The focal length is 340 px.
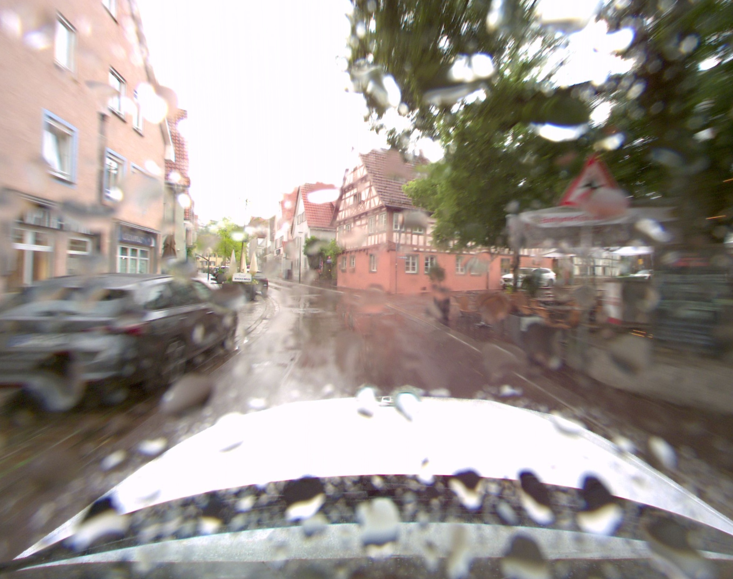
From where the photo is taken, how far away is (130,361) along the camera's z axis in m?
3.98

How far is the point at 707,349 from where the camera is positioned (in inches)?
147

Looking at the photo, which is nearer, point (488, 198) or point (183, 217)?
point (488, 198)

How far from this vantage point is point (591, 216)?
19.4ft

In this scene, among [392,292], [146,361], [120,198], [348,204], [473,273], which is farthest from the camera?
[348,204]

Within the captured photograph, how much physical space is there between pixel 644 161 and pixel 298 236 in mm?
37045

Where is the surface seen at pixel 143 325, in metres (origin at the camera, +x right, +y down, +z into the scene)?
(-2.54, 0.40, 4.09)

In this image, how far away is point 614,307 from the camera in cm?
519

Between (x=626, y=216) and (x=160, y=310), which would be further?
(x=626, y=216)

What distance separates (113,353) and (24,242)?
7.10m

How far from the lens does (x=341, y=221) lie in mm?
27780

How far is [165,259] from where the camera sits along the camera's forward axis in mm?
16942

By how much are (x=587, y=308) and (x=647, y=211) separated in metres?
2.00

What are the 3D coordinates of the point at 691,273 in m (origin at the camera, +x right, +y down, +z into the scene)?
(3.99, -0.19, 3.94)

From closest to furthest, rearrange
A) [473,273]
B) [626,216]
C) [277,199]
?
[626,216], [473,273], [277,199]

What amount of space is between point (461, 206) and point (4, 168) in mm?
11079

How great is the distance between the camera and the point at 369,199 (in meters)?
23.3

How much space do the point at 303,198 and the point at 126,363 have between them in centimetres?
3536

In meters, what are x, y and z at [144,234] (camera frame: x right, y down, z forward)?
(-8.66, -2.18, 13.73)

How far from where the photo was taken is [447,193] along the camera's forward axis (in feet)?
33.8

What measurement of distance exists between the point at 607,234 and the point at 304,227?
3283 centimetres

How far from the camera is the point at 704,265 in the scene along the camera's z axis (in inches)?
151

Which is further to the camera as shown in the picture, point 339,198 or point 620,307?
point 339,198
